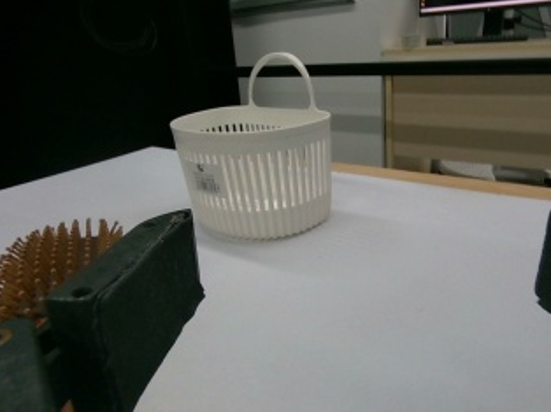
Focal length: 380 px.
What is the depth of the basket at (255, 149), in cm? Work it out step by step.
Actual size ≈ 13.6 cm
Edges: (182, 170), (328, 131)
Apparent size = √((328 - 182)² + (170 - 131)²) = 151 px
Distance from the camera = focal length × actual size / apparent size = 380 × 13.6 / 151 = 34.2 cm
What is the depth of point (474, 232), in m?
0.339
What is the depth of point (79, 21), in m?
0.943
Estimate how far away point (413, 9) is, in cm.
165.6
